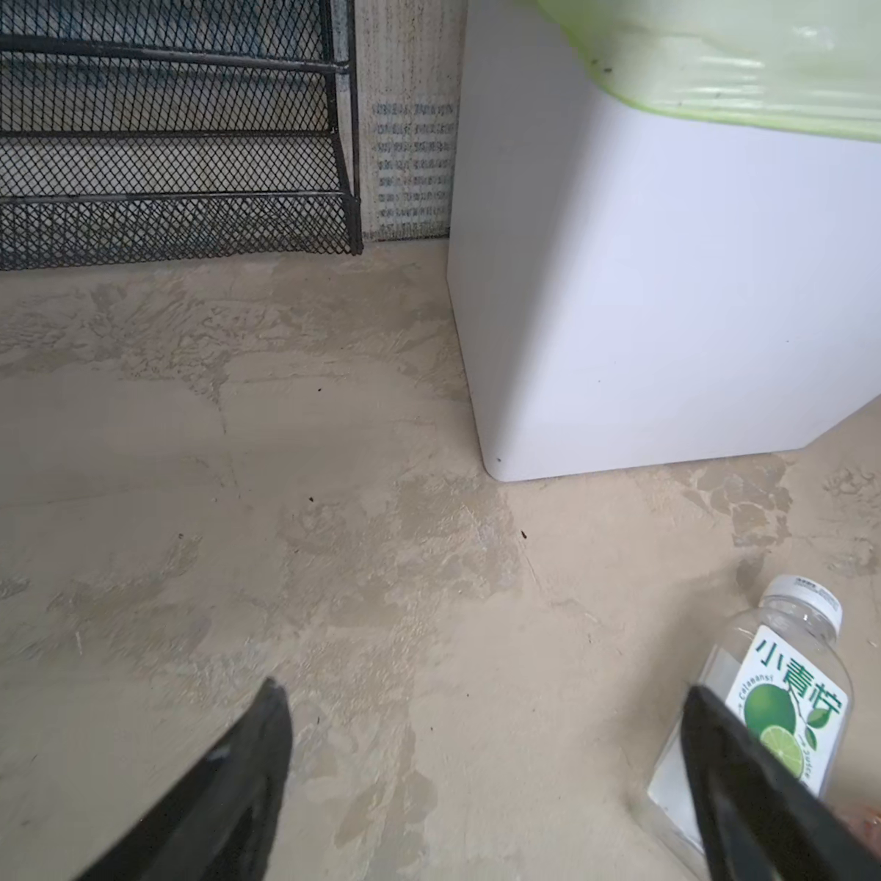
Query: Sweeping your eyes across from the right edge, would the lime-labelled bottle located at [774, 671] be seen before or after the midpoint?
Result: before
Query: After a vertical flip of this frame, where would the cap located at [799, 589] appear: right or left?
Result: right
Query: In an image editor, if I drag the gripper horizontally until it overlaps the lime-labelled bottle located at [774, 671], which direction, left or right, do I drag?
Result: right
